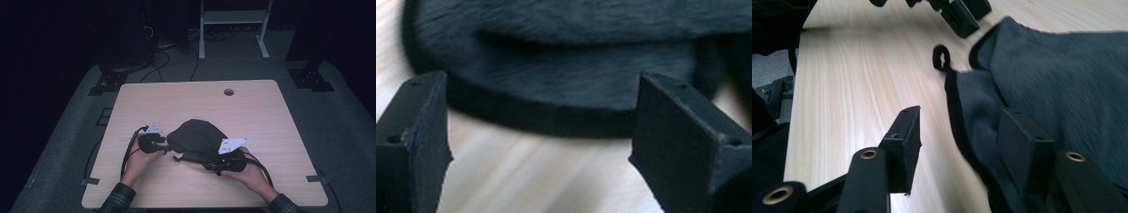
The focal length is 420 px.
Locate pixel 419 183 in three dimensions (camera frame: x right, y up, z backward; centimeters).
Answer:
(-2.6, -1.4, -7.3)

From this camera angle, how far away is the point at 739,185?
7.4 centimetres

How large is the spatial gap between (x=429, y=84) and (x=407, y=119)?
0.056ft

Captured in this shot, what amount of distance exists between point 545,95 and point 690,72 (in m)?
0.05

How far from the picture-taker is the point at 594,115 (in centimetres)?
13.4

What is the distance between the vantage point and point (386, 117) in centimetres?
7.6

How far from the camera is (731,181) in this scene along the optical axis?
0.240ft

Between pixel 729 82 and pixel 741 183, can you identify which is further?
pixel 729 82

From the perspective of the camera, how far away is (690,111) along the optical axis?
0.08 metres

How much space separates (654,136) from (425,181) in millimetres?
47

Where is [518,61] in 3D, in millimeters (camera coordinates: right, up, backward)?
(-15, 15, -135)

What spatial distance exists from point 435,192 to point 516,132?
0.153 feet

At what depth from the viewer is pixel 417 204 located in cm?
7.1

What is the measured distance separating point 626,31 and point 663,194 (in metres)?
0.07

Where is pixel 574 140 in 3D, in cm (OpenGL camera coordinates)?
(0.3, -1.0, -13.2)

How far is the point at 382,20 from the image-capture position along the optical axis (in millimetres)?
133

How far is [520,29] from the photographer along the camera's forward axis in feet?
0.44

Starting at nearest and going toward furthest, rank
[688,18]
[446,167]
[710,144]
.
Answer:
[710,144], [446,167], [688,18]

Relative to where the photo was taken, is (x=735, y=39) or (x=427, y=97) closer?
(x=427, y=97)

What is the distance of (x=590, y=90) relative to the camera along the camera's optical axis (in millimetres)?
137

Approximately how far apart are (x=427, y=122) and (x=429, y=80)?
0.02 meters

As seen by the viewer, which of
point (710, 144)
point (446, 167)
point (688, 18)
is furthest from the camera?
point (688, 18)

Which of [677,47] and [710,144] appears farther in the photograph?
[677,47]
